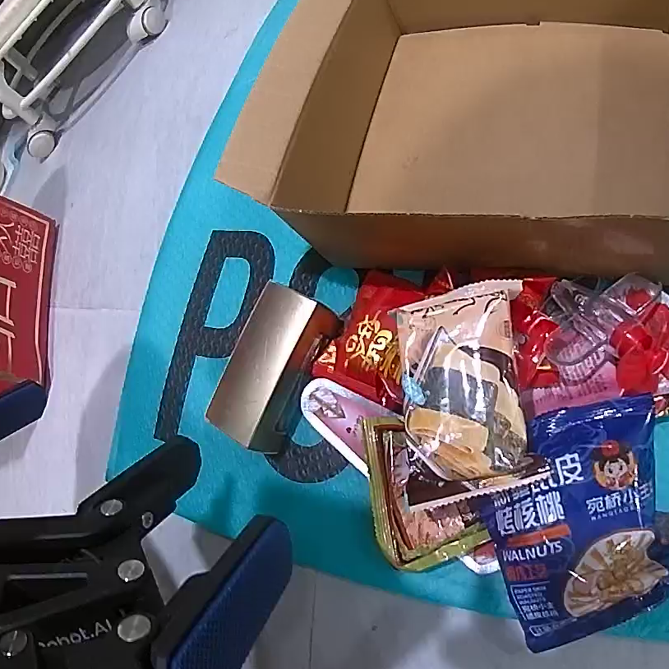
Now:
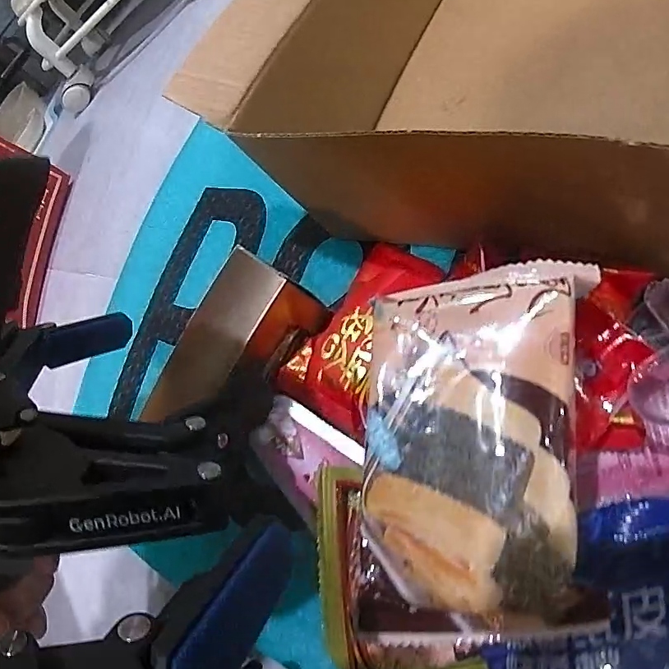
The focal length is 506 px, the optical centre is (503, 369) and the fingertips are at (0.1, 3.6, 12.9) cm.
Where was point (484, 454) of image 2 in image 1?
[471, 390]
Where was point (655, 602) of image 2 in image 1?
[574, 462]
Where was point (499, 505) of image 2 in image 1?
[482, 415]
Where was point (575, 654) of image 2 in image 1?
[534, 496]
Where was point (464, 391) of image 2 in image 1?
[456, 358]
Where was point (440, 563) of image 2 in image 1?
[455, 451]
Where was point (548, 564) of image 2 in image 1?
[512, 443]
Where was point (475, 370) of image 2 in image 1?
[460, 346]
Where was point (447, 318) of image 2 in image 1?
[440, 319]
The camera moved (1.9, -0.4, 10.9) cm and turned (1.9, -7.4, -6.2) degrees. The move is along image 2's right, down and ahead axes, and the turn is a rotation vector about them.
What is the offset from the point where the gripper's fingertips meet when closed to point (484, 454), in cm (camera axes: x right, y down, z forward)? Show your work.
Match in image 1: (471, 390)
Lens distortion: small
Corrected for the turn = (471, 390) rotated by (-1.9, 7.4, 6.2) degrees = (533, 407)
Disparity in x = 533 − 484 = 49 px
Pixels from centre = 533 − 503 = 30 px
Depth = (focal length × move right − pixels from centre × move ahead) ÷ disparity = (506 × 1.9 − 30 × 10.9) ÷ 49 = (961.4 − 327) ÷ 49 = 634.4 ÷ 49 = 12.9 cm
Right of the camera = (x − centre x) × depth ÷ focal length = (484 − 503) × 12.9 ÷ 506 = -0.5 cm
Down from the camera = (y − centre y) × depth ÷ focal length = (454 − 369) × 12.9 ÷ 506 = 2.2 cm
Offset = (right, down, depth) − fingertips = (-0.5, 2.2, 12.9) − (0.1, 3.6, 12.9) = (-0.6, -1.4, 0.0) cm
Between the fingers? maybe
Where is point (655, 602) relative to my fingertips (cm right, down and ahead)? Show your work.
Match in image 1: (574, 462)
Lens distortion: too large to triangulate
Estimated depth ≈ 11.5 cm
Right of the camera ≈ 3.9 cm
Down from the camera ≈ 6.0 cm
Offset = (right, down, depth) − fingertips = (3.9, 6.0, 11.5) − (0.1, 3.6, 12.9) = (3.8, 2.4, -1.4) cm
Between the fingers? no
